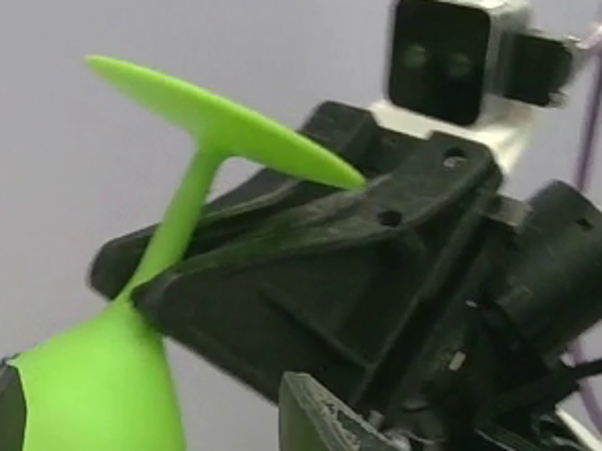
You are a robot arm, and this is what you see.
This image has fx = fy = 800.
The depth of the spot at pixel 401,285 is 0.243 meters.
The distance from the spot at pixel 401,285 to the spot at pixel 328,31 is 0.556 meters.
A straight line from the spot at pixel 403,389 to the spot at pixel 177,267 would be 0.091 meters long.
In camera coordinates, the spot at pixel 177,267 has a depth of 0.196 meters.
The distance between the lens and the spot at pixel 17,171 is 0.835 meters.
The distance from the spot at pixel 535,417 to the spot at pixel 125,200 is 0.571 meters.
Looking through the camera, the spot at pixel 125,200 is about 0.824 meters away.
